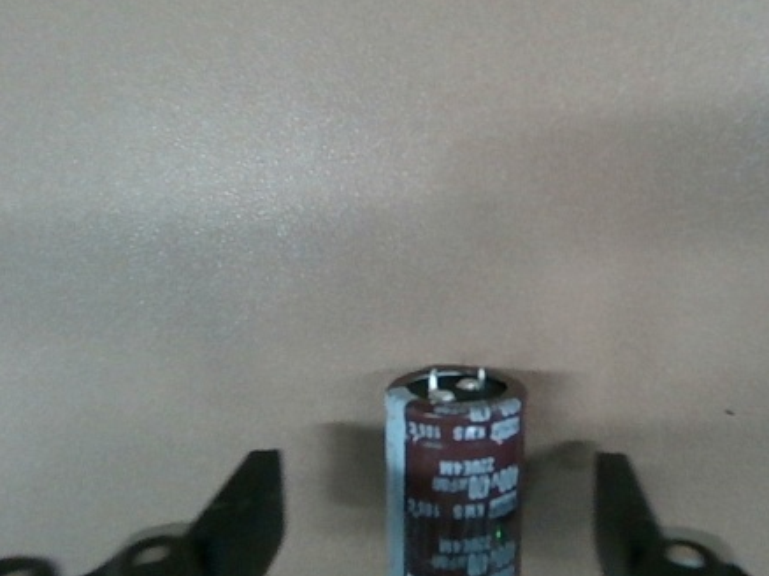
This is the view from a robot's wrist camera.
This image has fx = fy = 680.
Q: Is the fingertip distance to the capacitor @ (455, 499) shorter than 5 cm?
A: yep
